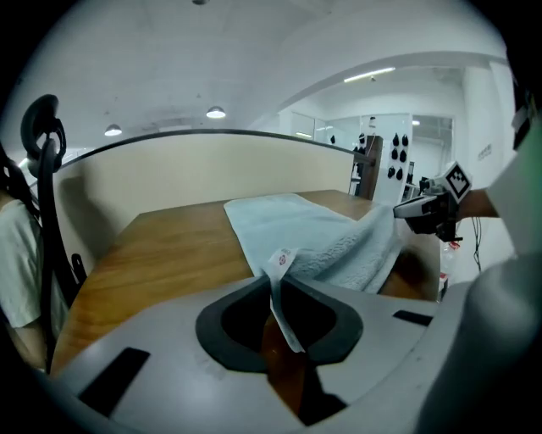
Query: What's the camera depth reading for the towel seen at <322, 238>?
Result: About 0.8 ft.
Query: Determine the distance from point <356, 135> to the towel seen at <322, 238>.
Result: About 12.7 ft.
Query: How far away from the viewer does point <356, 135> sit?
Result: About 8.8 ft.
Query: Tell me the distance from the viewpoint to point <348, 133>.
Result: About 9.5 ft.
Query: For this image, determine the depth of point <328, 186>.
Result: About 2.4 ft.
